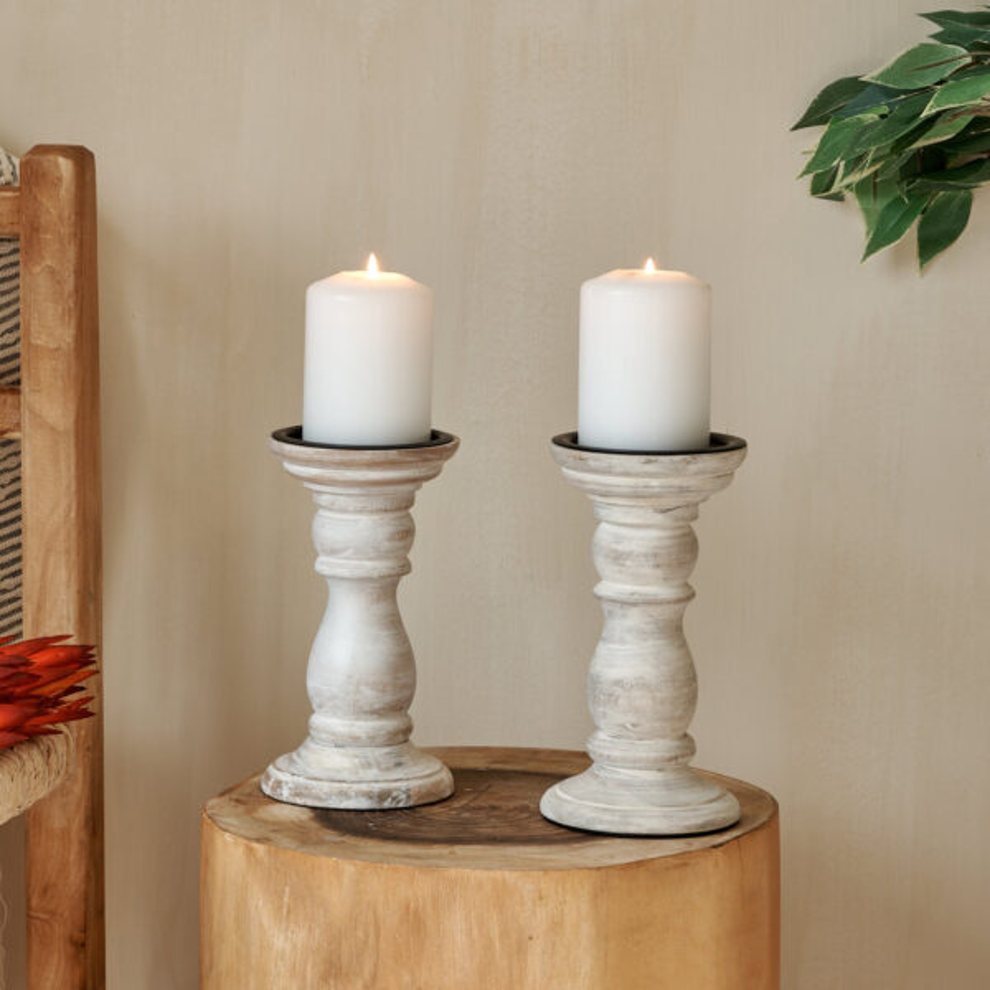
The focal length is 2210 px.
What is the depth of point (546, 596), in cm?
149.9
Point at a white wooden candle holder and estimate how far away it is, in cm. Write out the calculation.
Location: (642, 642)
Edges: (639, 834), (649, 454)
Apparent size = √((649 − 639)² + (834 − 454)²) = 380 px
Actual size ≈ 20.2 cm
Depth = focal length × actual size ÷ apparent size = 2210 × 20.2 ÷ 380 = 117.5 cm
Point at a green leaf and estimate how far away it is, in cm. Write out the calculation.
Location: (921, 66)
Edges: (865, 78), (967, 51)
Apparent size = √((967 − 865)² + (78 − 51)²) = 106 px
Actual size ≈ 6.4 cm
Depth = focal length × actual size ÷ apparent size = 2210 × 6.4 ÷ 106 = 133.4 cm
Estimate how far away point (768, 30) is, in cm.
144.8
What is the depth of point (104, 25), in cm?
145.2
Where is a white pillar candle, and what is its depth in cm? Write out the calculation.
Location: (367, 360)
Edges: (365, 446), (373, 254)
Apparent size = √((373 − 365)² + (446 − 254)²) = 192 px
Actual size ≈ 10.4 cm
Depth = focal length × actual size ÷ apparent size = 2210 × 10.4 ÷ 192 = 119.7 cm
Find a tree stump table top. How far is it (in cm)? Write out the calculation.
Location: (472, 822)
Edges: (210, 817), (774, 817)
Apparent size = 774 − 210 = 564 px
Actual size ≈ 30.2 cm
Depth = focal length × actual size ÷ apparent size = 2210 × 30.2 ÷ 564 = 118.3 cm
